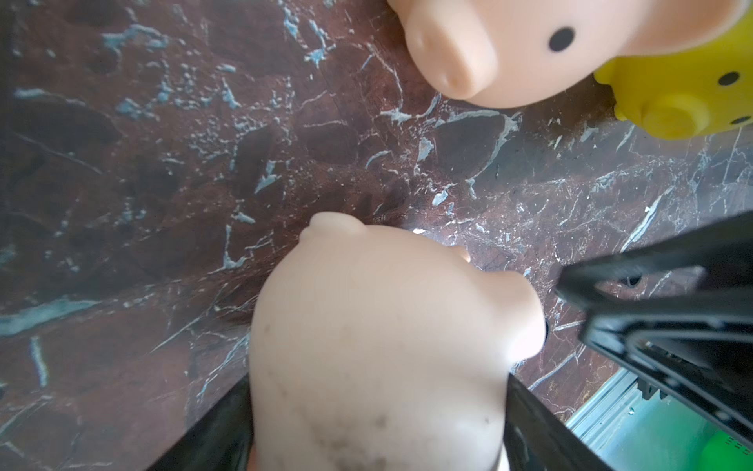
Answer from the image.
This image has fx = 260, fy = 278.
From the point of view of a person staring straight into this camera, is the bright yellow plastic pig toward their right or left? Left
A list of the two items meant to run from right to left was accidentally written left to right. Which item heads that mistaken list, the bright yellow plastic pig or the peach rounded plastic piggy bank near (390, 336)? The peach rounded plastic piggy bank
Reading the picture as a north-up map, is the bright yellow plastic pig further north than the peach rounded plastic piggy bank? Yes
If this image loads line by line from the bottom up, which of the bright yellow plastic pig or the peach rounded plastic piggy bank appears on screen first? The peach rounded plastic piggy bank
